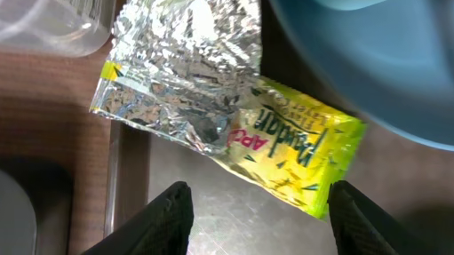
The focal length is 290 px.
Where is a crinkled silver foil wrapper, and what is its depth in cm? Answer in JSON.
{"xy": [194, 59], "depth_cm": 11.6}
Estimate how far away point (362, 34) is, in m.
0.16
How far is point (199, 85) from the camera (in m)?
0.12
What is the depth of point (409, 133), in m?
0.12
